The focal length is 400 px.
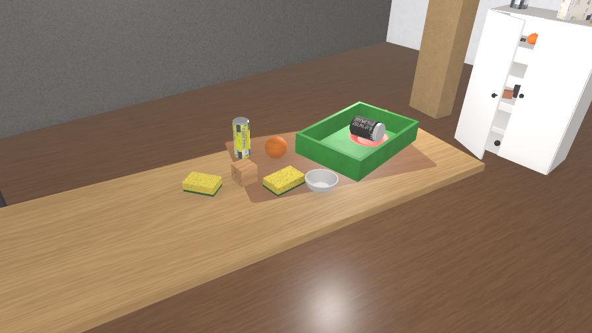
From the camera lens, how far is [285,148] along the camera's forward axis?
1315 mm

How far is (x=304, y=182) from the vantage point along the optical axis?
1215mm

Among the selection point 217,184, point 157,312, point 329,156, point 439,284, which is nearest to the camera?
point 217,184

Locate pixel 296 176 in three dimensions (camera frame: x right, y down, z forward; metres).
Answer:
(0.003, 0.031, 1.193)

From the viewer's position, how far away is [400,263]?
1.84 metres

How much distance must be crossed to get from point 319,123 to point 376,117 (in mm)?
268

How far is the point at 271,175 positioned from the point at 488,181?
1.76 meters

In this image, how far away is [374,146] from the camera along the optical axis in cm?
139.0

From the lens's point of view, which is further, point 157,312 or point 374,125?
point 157,312

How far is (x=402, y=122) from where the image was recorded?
147.0 cm

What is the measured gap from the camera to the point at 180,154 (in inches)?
102.85

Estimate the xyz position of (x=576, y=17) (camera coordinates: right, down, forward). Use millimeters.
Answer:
(1557, -827, 2210)

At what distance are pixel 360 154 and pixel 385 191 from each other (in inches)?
8.34

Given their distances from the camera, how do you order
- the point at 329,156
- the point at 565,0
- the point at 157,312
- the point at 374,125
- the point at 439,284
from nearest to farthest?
1. the point at 329,156
2. the point at 374,125
3. the point at 157,312
4. the point at 439,284
5. the point at 565,0

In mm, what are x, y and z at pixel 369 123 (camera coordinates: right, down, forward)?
(257, -151, 1390)

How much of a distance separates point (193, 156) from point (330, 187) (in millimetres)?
1646

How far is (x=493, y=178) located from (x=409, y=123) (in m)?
1.32

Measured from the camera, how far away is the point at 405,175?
1.27 metres

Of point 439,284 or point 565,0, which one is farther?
point 565,0

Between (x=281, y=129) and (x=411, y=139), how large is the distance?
1.61 meters

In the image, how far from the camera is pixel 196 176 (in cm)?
118.1

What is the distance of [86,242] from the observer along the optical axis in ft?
3.22
